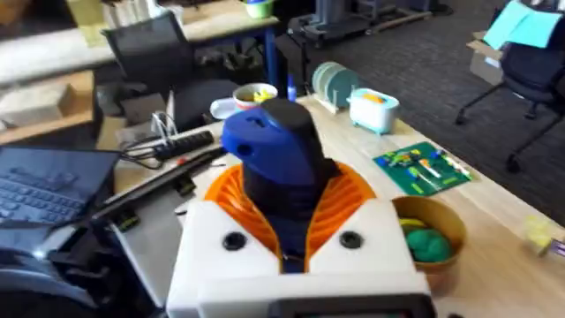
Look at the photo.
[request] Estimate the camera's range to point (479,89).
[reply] 285.3 centimeters.
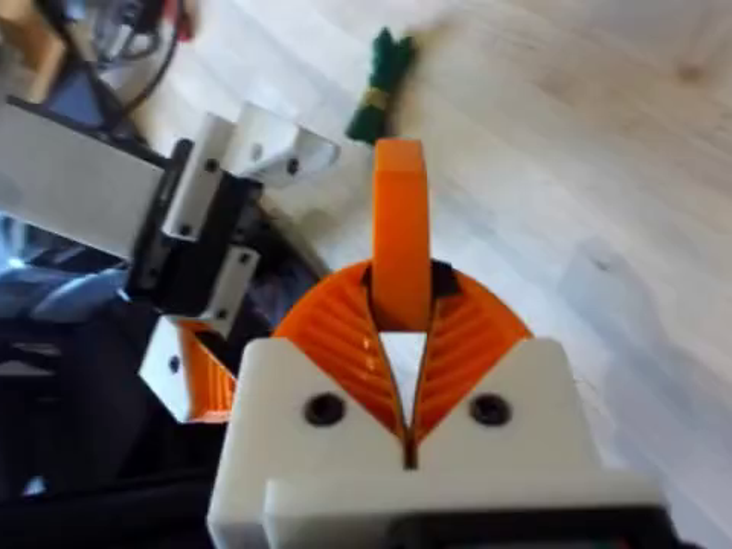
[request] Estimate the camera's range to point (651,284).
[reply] 33.5 centimeters.
